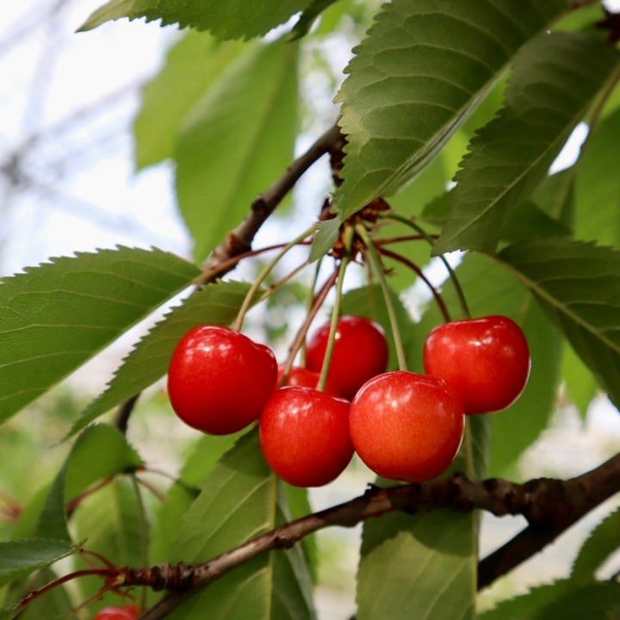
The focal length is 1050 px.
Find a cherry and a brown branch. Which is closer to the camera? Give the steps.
Cherry: pixel (406, 425), depth ≈ 18.5 cm
Brown branch: pixel (248, 231), depth ≈ 23.9 cm
Comparison: 18.5 < 23.9
Closer: cherry
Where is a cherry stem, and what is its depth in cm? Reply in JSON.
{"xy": [336, 311], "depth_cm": 21.2}
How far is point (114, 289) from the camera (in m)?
0.213
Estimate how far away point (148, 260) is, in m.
0.218
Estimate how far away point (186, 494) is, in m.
0.265
